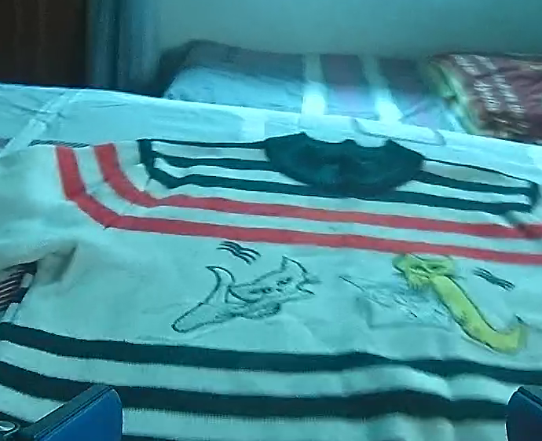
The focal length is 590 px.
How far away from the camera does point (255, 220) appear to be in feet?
1.488

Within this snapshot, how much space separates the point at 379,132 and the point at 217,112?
0.589 feet

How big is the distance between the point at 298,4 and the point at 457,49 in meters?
0.596

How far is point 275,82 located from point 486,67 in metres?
0.620

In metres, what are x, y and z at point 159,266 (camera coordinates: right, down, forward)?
(-0.074, 0.030, 0.385)

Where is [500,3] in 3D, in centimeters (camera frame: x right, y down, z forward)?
(82.2, -80.3, 193.6)

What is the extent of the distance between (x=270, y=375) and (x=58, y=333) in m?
0.124

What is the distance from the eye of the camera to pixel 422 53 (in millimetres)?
2029

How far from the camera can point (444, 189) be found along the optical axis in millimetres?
535

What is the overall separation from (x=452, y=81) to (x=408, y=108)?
7.19 inches

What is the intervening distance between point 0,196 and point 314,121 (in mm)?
344

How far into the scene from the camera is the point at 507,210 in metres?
0.509

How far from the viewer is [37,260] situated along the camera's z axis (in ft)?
1.249

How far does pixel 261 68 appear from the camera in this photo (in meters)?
1.807

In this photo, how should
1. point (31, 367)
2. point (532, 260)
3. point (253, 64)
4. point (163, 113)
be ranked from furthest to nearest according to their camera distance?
point (253, 64), point (163, 113), point (532, 260), point (31, 367)

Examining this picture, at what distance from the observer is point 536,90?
4.931 feet

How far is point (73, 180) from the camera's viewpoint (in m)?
0.470

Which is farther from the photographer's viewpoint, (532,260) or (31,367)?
(532,260)

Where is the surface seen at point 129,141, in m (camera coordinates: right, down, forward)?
(-0.132, -0.074, 0.538)

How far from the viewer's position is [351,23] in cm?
199.1

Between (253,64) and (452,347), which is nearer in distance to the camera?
(452,347)

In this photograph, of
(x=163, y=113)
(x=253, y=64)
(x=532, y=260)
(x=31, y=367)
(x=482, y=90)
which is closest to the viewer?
(x=31, y=367)

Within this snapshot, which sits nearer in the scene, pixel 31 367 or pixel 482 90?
pixel 31 367
